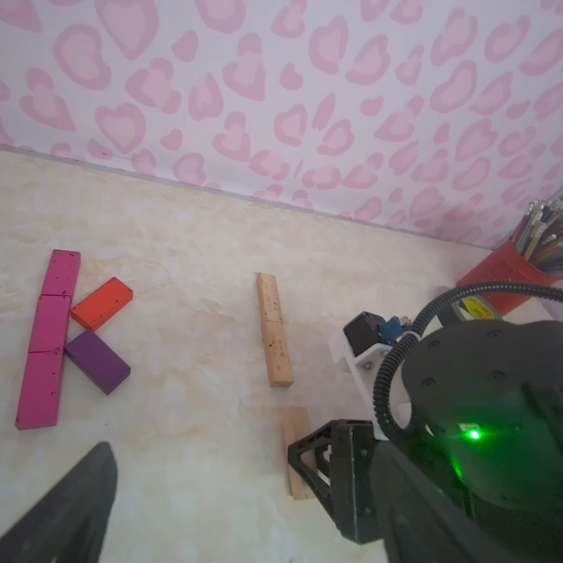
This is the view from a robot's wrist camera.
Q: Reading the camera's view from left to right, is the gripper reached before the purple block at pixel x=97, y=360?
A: no
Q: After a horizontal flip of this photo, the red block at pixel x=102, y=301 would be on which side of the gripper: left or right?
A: right
